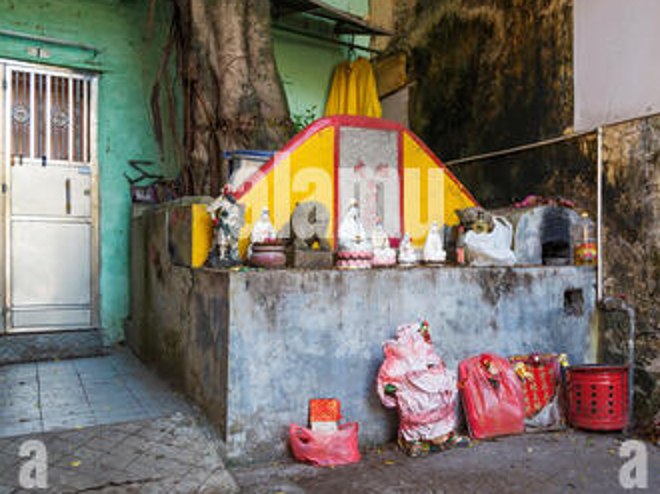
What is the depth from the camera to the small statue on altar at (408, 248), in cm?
481.8
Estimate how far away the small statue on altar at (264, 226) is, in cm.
440.4
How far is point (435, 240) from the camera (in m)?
4.875
